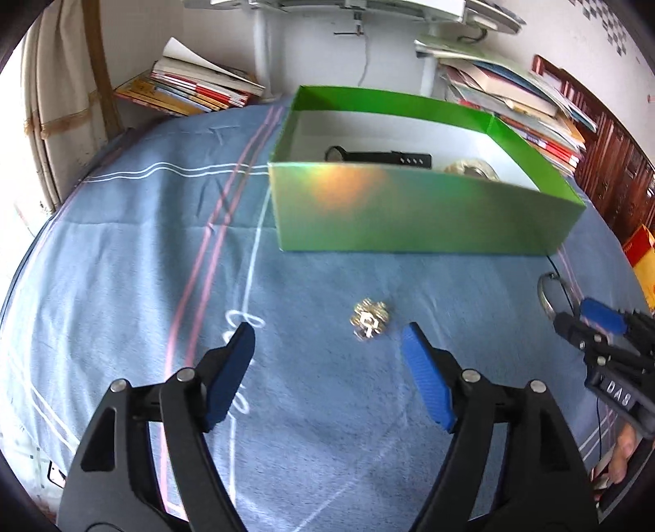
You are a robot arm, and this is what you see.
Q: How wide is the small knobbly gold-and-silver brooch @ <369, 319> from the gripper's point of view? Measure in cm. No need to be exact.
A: 2
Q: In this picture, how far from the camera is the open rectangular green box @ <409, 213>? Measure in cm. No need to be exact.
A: 15
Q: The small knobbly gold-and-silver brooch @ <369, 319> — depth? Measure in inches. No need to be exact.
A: 6
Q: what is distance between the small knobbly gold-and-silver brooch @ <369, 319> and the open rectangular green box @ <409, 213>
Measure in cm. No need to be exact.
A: 7
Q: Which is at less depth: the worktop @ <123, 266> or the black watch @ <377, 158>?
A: worktop
